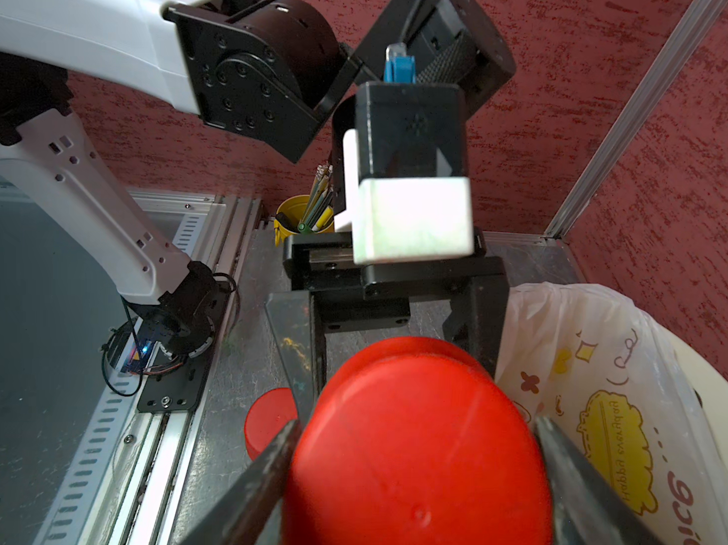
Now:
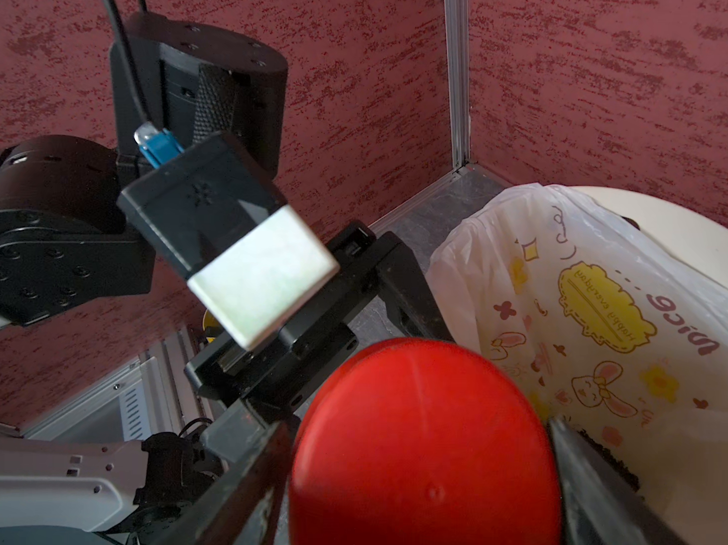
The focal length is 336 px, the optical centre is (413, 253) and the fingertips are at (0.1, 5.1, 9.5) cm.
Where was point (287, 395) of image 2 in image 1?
[331, 317]
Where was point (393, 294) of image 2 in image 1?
[468, 309]
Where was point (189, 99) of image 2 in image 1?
[432, 48]
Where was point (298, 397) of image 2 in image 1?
[337, 325]
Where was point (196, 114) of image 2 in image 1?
[433, 62]
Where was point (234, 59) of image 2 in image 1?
[485, 42]
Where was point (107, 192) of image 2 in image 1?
[319, 71]
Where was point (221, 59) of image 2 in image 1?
[477, 36]
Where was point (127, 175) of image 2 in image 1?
[350, 71]
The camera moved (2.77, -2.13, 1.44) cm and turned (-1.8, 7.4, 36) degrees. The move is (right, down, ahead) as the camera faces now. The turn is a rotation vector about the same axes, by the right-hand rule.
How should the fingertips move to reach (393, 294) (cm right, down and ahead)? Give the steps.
Match in image 1: (468, 309)
Lens distortion: small
Corrected for the turn = (468, 309) rotated by (1.8, -7.4, -36) degrees = (445, 269)
Shift in x = 445 - 393 = 52 px
Pixels from centre = 445 - 413 = 32 px
Depth = (focal length · move right - pixels from centre · move ahead) / shift = (336 · 2.77 - 32 · 1.44) / 52 = (930.72 - 46.08) / 52 = 884.64 / 52 = 17.0 cm
Right of the camera ≈ -1.0 cm
Down from the camera ≈ 1.9 cm
Offset = (right, down, depth) - fingertips = (-1.0, 1.9, 17.0) - (0.1, 5.1, 9.5) = (-1.1, -3.2, 7.5) cm
Is that point where the fingertips would close? no
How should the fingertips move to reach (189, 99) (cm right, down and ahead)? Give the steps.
Match in image 1: (432, 48)
Lens distortion: small, but non-square pixels can throw off triangulation
Depth ≈ 15.1 cm
Right of the camera ≈ -10.1 cm
Down from the camera ≈ -6.4 cm
Offset = (right, down, depth) - fingertips = (-10.1, -6.4, 15.1) - (0.1, 5.1, 9.5) = (-10.2, -11.5, 5.6) cm
Is that point where the fingertips would close? no
